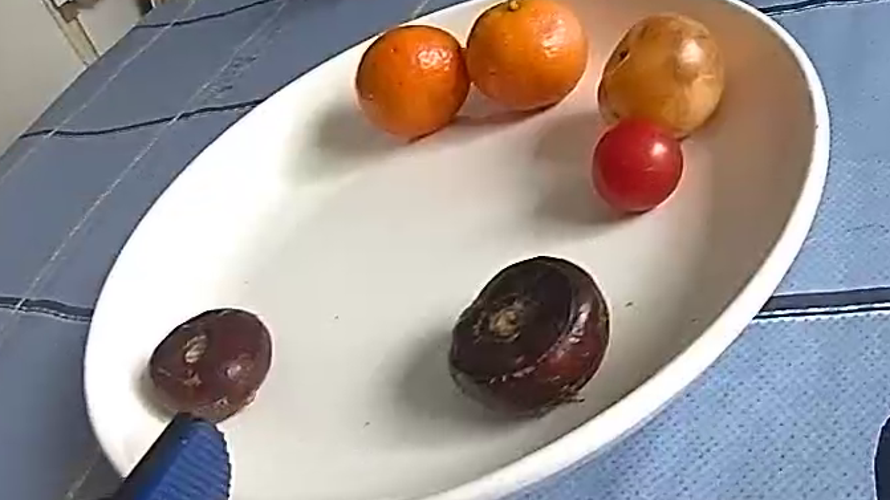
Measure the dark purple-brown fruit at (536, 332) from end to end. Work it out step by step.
Physical size ~ 4.1 cm
Opposite edges: (482, 401), (586, 272)
Apparent size = sqrt((586 - 482)**2 + (401 - 272)**2) = 166 px
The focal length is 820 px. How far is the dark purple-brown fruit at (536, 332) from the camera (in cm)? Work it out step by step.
Distance = focal length * physical size / apparent size = 820 * 4.1 / 166 = 20.3 cm
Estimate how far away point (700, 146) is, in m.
0.261
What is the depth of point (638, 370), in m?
0.200
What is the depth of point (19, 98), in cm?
130.1
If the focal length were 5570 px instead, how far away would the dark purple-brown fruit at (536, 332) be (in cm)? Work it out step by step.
Distance = focal length * physical size / apparent size = 5570 * 4.1 / 166 = 137.6 cm
